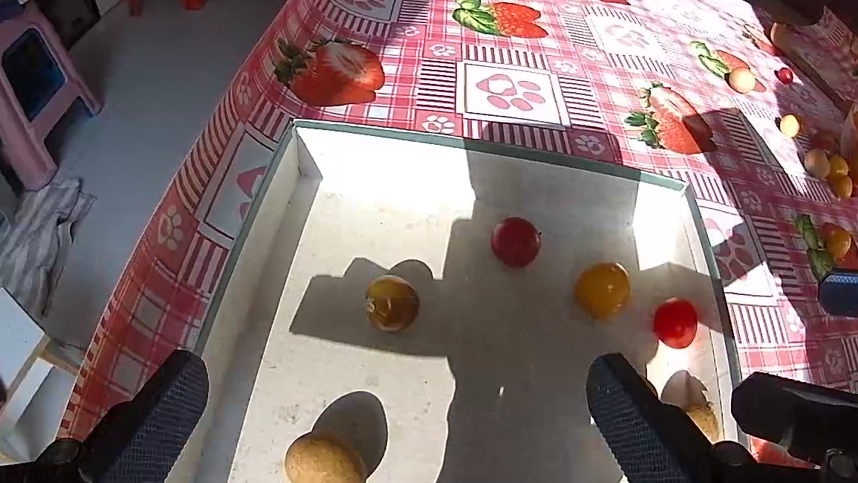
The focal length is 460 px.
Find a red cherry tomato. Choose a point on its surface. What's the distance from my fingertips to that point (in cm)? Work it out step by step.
Where the fingertips would meet: pixel (394, 341), depth: about 13.1 cm
Red cherry tomato: pixel (515, 242), depth: about 19.4 cm
Ahead = object depth - fingertip depth = 19.4 - 13.1 = 6.3 cm
Right of the fingertips: about 5.2 cm
Down from the fingertips: about -2.6 cm
Straight-line distance = sqrt(ahead^2 + right^2 + down^2) = sqrt(6.3^2 + 5.2^2 + (-2.6)^2) = 8.6 cm
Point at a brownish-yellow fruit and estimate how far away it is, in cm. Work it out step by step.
Location: (393, 303)
Edges: (392, 275), (392, 332)
Size in pixels = 332 - 275 = 57 px
Actual size: about 2.2 cm
Depth = focal length * actual size / size in pixels = 460 * 2.2 / 57 = 17.8 cm
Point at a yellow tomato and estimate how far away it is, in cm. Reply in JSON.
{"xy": [601, 290], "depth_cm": 18.1}
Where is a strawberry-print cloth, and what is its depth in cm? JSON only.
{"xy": [510, 19], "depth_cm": 37.2}
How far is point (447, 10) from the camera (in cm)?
37.7
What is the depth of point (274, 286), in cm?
19.4
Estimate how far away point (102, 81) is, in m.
1.259
